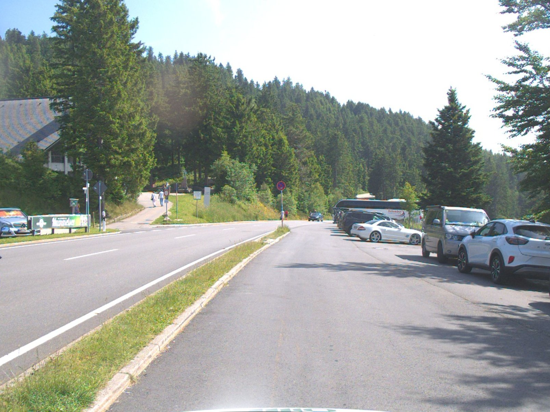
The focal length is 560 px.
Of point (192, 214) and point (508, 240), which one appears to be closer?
point (508, 240)

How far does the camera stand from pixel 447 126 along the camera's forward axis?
46.6 metres

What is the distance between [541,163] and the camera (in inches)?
658

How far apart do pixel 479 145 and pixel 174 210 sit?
3058cm

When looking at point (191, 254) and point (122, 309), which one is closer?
point (122, 309)

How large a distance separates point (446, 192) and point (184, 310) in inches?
1702

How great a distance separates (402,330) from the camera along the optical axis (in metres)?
7.09

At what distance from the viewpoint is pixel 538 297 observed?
439 inches

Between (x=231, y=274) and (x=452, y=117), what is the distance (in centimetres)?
3821

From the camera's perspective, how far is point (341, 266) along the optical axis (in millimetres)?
15300

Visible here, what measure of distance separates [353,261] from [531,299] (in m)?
6.87

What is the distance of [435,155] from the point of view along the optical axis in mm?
46401

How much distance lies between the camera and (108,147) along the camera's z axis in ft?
158

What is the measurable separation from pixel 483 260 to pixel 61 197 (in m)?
41.1

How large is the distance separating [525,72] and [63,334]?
55.1 ft

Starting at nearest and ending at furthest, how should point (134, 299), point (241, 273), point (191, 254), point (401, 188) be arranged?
point (134, 299) < point (241, 273) < point (191, 254) < point (401, 188)

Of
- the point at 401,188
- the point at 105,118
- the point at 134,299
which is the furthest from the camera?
the point at 401,188

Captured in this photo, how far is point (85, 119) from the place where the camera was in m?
45.9

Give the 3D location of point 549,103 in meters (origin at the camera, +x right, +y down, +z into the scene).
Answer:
(8.39, -3.00, 17.18)

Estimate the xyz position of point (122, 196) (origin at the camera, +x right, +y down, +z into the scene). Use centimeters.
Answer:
(-1445, -84, 5237)

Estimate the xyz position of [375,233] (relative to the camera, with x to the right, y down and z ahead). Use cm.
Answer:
(589, 156, 3256)

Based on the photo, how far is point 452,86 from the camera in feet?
153

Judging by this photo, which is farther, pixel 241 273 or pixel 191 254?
pixel 191 254
